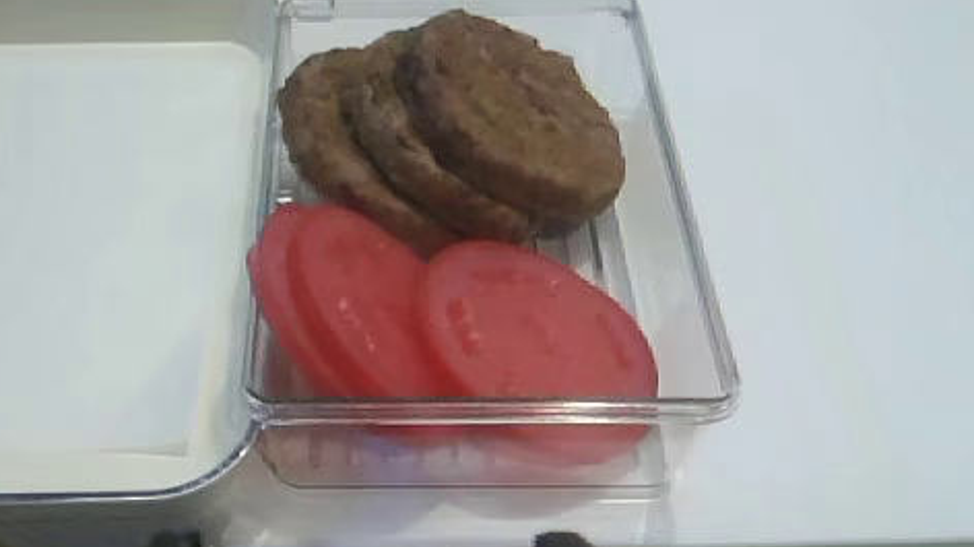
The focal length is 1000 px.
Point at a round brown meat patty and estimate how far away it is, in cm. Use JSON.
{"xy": [502, 108], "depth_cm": 34.1}
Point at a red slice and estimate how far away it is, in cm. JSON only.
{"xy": [269, 259], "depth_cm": 28.4}
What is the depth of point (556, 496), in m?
0.308
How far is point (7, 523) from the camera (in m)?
0.286
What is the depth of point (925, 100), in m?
0.424
